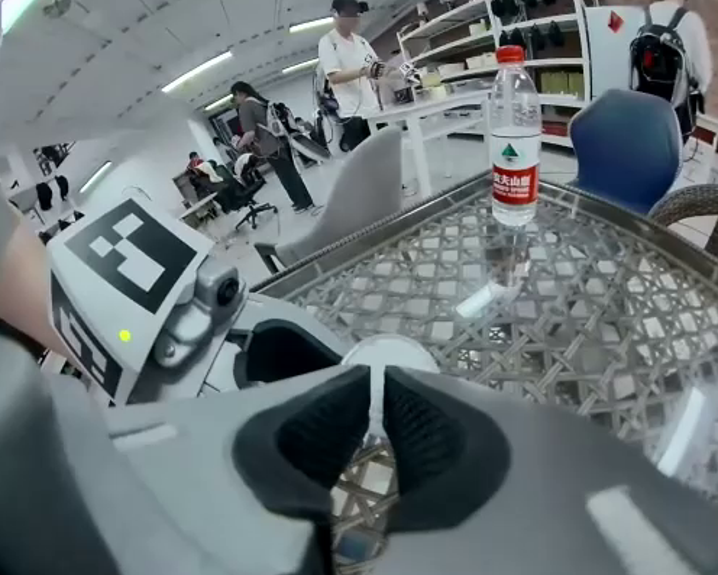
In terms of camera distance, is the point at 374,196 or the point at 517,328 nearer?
the point at 517,328

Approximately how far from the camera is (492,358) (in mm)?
179

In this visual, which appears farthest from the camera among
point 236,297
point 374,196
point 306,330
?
point 374,196

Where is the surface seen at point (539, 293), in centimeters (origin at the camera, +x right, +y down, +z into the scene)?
(19.7, 1.2, 19.6)

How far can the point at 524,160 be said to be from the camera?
0.603 feet

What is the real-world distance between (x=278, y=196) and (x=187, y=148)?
3074 mm

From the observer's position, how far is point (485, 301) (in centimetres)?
21.9

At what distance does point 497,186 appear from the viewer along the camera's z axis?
0.774 ft

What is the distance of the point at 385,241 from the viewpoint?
363 mm

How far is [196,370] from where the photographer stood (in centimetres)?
9.9

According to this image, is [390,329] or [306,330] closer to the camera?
[306,330]

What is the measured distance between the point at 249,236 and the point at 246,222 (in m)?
0.64

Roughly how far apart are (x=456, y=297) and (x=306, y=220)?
7.550 ft

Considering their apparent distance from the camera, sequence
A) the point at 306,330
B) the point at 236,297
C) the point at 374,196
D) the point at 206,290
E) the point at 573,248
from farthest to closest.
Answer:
the point at 374,196, the point at 573,248, the point at 306,330, the point at 236,297, the point at 206,290

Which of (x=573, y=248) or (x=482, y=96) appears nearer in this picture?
(x=573, y=248)

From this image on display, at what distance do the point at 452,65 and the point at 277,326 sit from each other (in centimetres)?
401.9

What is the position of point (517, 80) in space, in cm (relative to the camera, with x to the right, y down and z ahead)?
(16.4, -21.3, 13.1)

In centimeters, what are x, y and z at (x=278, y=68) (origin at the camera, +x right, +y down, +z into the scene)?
(-207.1, -509.4, 354.7)

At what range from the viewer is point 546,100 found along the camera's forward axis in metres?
1.36

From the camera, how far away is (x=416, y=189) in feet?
6.67

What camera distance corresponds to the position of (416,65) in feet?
8.71

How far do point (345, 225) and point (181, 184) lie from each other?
5.47m

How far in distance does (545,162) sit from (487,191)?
7.762 ft
